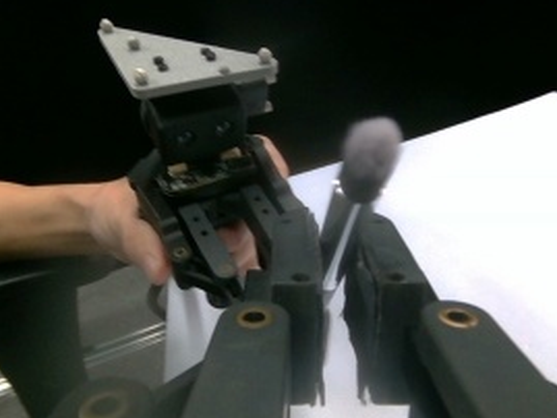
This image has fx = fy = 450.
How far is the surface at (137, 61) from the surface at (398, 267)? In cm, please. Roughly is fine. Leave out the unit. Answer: 16
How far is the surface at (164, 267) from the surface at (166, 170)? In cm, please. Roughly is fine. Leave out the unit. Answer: 5
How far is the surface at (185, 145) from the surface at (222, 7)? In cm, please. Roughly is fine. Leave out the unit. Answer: 70
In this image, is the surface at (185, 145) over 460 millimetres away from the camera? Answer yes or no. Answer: No
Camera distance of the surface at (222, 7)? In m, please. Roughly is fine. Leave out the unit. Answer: 0.82
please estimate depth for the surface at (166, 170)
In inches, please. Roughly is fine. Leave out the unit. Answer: 9
